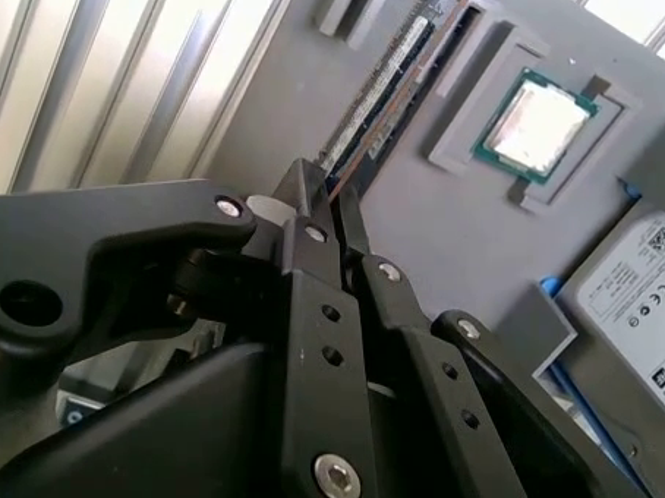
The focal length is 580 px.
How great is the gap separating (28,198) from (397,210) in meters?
0.188

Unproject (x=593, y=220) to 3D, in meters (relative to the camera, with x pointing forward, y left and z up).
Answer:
(0.267, -0.117, 0.013)

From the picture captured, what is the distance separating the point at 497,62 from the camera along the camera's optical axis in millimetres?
212

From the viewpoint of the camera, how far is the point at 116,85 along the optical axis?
0.703ft

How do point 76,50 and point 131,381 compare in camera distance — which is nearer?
point 76,50

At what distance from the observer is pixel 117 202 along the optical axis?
90mm

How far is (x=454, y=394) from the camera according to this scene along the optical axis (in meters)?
0.089

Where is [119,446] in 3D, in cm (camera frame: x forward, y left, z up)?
(6.1, 2.3, -2.1)

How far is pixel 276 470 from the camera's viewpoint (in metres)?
0.062

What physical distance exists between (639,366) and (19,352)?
231 mm

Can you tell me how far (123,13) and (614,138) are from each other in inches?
7.64

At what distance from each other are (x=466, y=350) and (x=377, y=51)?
139 millimetres

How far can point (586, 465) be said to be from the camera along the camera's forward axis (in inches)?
3.73

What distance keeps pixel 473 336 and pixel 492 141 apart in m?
0.127

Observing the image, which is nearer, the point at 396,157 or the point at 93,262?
the point at 93,262

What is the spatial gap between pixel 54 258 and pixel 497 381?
0.257 feet

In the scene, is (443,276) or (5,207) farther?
(443,276)

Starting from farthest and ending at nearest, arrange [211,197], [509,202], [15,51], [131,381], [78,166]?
[131,381]
[509,202]
[78,166]
[15,51]
[211,197]

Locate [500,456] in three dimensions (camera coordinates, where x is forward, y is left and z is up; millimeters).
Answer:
(82, -23, -28)

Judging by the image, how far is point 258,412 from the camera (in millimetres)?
76

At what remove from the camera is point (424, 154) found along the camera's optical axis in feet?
0.787

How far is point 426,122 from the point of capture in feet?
0.759

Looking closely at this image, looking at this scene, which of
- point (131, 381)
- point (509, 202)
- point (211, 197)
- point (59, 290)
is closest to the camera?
point (59, 290)
